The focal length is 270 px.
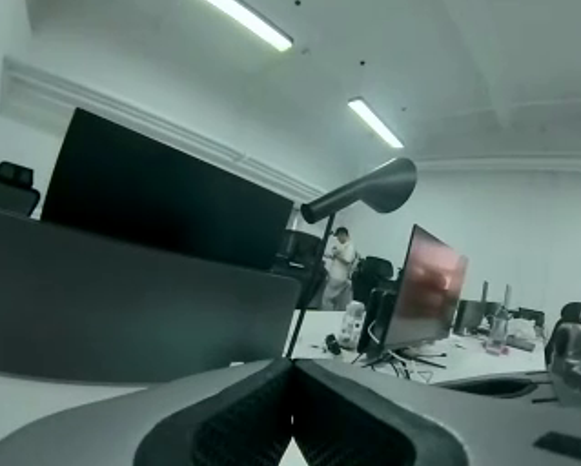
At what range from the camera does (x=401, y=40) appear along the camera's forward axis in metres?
2.51

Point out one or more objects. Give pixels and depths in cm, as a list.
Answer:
- distant reddish monitor screen (434, 290): 88.1 cm

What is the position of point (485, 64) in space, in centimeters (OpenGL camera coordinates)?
(216.7, 185.7, -236.0)

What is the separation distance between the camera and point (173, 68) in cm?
289.7

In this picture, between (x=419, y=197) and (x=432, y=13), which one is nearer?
(x=432, y=13)

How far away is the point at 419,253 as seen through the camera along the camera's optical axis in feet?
2.49

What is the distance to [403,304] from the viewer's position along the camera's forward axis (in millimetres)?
740

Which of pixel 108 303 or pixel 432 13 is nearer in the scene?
pixel 108 303

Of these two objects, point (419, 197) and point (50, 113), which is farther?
point (419, 197)

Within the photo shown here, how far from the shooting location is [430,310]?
887mm

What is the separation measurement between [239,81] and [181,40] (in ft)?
3.05

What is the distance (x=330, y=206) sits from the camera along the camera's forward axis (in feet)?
1.77

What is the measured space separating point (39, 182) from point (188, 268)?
329.9 cm

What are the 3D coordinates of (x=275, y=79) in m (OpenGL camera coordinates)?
(-0.207, 2.182, -3.557)

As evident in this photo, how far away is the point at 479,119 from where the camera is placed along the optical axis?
3.34 m

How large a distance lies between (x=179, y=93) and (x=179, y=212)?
312.1cm

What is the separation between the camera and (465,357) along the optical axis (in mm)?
1122

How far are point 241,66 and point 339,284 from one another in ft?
11.21
